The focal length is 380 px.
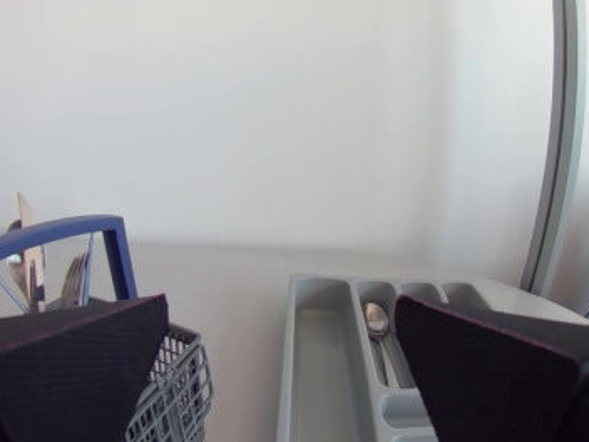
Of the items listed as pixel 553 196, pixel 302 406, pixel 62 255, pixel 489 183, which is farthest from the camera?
pixel 489 183

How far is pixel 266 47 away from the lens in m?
0.706

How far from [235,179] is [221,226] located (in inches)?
4.17

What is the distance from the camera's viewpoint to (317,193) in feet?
2.623

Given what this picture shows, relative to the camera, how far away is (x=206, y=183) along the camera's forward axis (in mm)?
775

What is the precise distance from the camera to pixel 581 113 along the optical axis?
0.520 metres

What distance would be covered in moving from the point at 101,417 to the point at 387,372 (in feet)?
1.333

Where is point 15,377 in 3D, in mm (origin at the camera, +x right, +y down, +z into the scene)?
(-41, 24, 42)

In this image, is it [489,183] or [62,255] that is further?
[489,183]

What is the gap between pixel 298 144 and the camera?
0.768 m

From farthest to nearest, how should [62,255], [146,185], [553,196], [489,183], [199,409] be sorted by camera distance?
[489,183]
[146,185]
[62,255]
[553,196]
[199,409]

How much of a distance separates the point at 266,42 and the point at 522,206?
2.405 feet

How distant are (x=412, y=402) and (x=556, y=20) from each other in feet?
2.279

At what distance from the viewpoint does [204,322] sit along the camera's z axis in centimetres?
51.2

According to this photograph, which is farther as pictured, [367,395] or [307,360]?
[307,360]

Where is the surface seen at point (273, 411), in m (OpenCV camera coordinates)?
(-0.020, 0.194, 0.354)

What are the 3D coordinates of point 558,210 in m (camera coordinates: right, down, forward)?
(0.489, -0.015, 0.584)

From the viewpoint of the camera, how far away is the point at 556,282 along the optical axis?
0.908m

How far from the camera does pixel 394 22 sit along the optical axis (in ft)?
2.316

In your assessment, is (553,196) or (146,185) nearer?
(553,196)

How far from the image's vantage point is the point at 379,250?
2.784ft

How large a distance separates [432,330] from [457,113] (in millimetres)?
812

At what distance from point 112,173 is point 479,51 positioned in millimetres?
864
